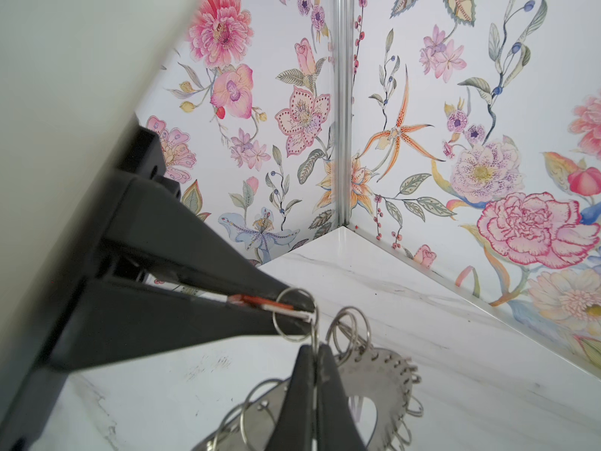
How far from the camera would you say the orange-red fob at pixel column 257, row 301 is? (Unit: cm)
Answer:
9.5 cm
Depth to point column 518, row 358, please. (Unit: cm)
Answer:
40.1 cm
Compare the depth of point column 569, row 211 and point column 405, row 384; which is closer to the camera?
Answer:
point column 405, row 384
